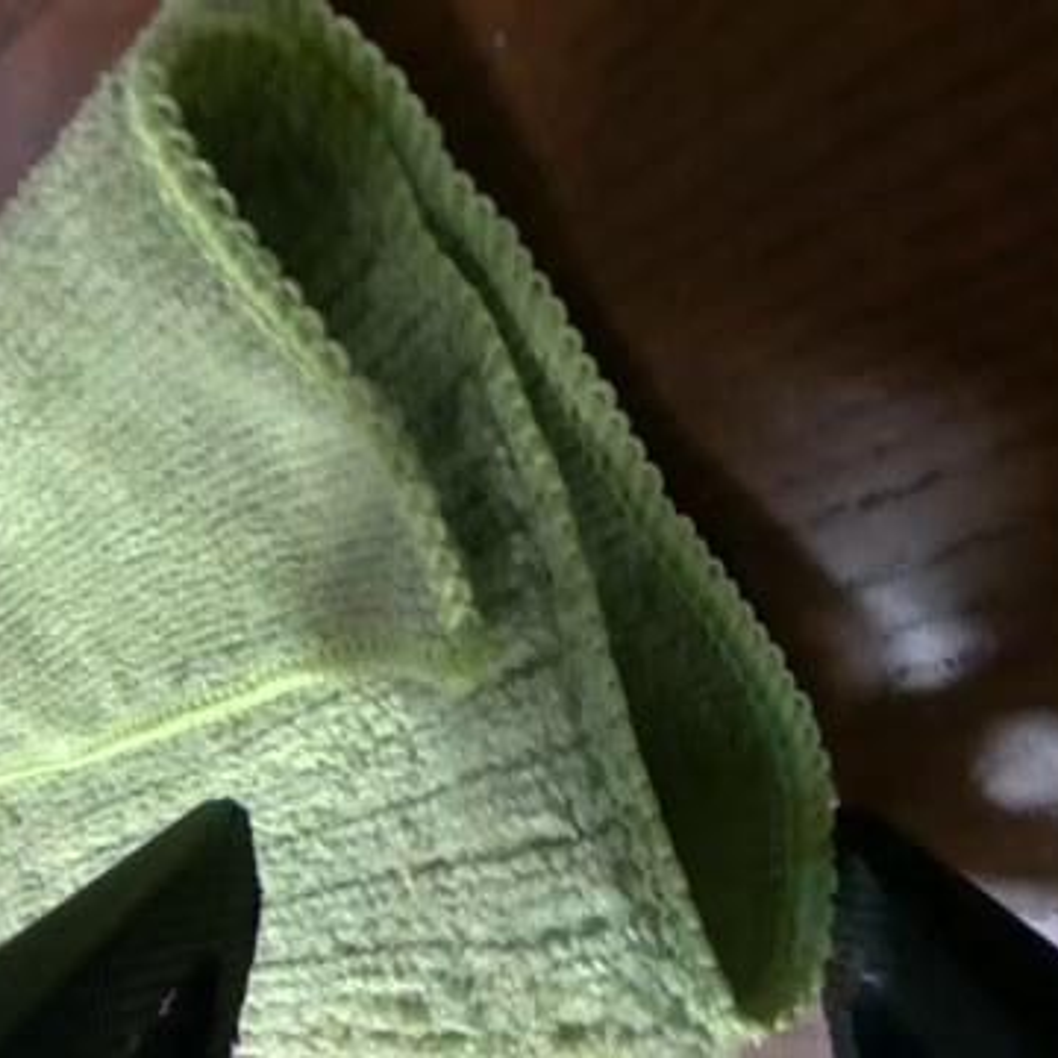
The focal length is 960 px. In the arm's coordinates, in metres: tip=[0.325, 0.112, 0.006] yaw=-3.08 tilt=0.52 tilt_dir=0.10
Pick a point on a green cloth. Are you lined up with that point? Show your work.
Green cloth: at (224, 539)
Where the gripper would land: (524, 875)
Error right in the image ≈ -0.043 m
Error up in the image ≈ 0.025 m
Image right, in the arm's axes = (cos(yaw), sin(yaw)) = (cos(-3.08), sin(-3.08)) = (-0.998, -0.062)
Image up, in the arm's axes = (-sin(yaw), cos(yaw)) = (0.062, -0.998)
Move = error right × image right + error up × image up = -0.043 × (-0.998, -0.062) + 0.025 × (0.062, -0.998) = (0.044, -0.022) m
Goal = tip + move = (0.325, 0.112) + (0.044, -0.022) = (0.369, 0.090) m
Distance to move = √(0.044² + (-0.022)²) = 0.049 m
Lined up (within 0.02 m)? 0.049 ≥ 0.02, so no
